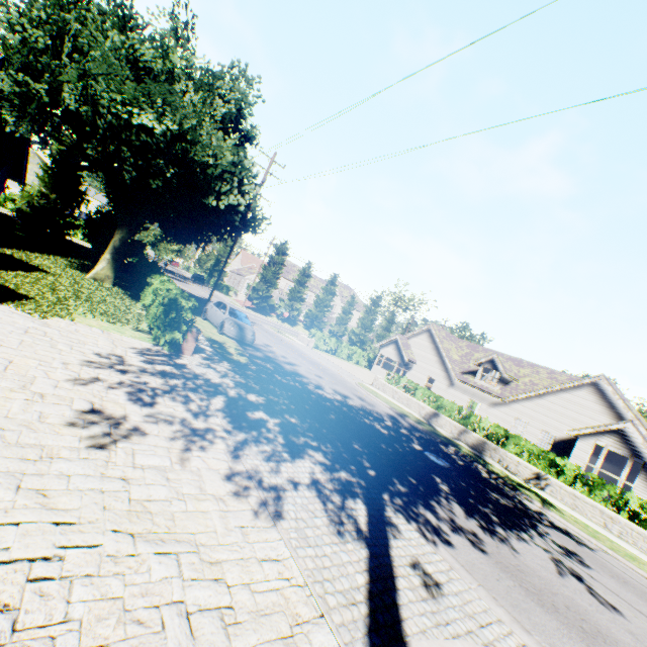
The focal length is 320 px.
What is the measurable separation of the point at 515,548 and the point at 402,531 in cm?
368

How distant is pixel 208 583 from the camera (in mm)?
3410

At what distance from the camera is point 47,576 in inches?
111

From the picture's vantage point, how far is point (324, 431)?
32.1 ft

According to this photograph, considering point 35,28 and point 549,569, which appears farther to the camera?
point 35,28

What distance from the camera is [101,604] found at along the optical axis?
9.17 ft

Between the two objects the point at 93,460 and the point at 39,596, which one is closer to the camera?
the point at 39,596

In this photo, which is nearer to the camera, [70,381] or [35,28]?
[70,381]

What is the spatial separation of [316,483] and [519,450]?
15.3m

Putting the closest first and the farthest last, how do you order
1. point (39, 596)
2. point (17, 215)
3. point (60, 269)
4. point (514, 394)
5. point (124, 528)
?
point (39, 596) < point (124, 528) < point (60, 269) < point (17, 215) < point (514, 394)

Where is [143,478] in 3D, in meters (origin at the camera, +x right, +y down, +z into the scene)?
(-2.50, 2.15, 4.49)

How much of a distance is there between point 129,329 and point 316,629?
10.8 meters

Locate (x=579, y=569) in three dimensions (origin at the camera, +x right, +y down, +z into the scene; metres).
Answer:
(6.47, 6.22, 8.17)

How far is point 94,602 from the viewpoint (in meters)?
2.79

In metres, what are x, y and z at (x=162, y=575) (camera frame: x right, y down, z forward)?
(-1.63, 2.55, 3.27)

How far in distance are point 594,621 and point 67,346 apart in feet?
40.4

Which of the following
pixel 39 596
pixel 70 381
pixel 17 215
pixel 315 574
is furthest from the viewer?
pixel 17 215

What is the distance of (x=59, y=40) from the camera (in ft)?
42.2

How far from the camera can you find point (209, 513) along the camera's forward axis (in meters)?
4.41

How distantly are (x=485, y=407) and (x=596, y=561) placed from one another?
1978 centimetres

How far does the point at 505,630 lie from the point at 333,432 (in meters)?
5.97

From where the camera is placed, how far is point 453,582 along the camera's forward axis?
526cm

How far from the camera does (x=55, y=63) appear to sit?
12.4 meters
